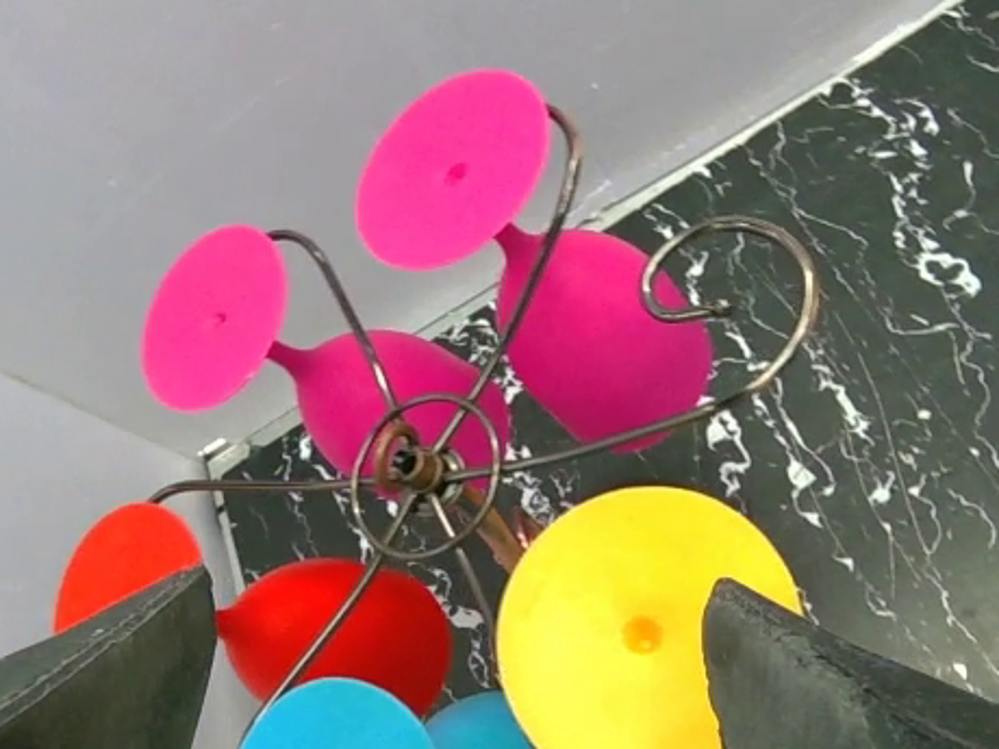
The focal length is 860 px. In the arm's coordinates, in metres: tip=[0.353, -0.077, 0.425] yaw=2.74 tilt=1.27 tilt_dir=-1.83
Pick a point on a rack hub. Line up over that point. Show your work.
Rack hub: pixel (411, 465)
Where the gripper would land: (585, 661)
Gap right in the picture ≈ -0.058 m
Gap up in the picture ≈ 0.068 m
Picture right, in the arm's axes = (cos(yaw), sin(yaw)) = (cos(2.74), sin(2.74)) = (-0.920, 0.391)
Picture up, in the arm's axes = (-sin(yaw), cos(yaw)) = (-0.391, -0.920)
Move = gap right × picture right + gap up × picture up = -0.058 × (-0.920, 0.391) + 0.068 × (-0.391, -0.920) = (0.027, -0.085) m
New position = tip + move = (0.353, -0.077) + (0.027, -0.085) = (0.380, -0.162) m
Length of the move = √(0.027² + (-0.085)²) = 0.089 m
Lined up already (within 0.02 m)? 0.089 ≥ 0.02, so no
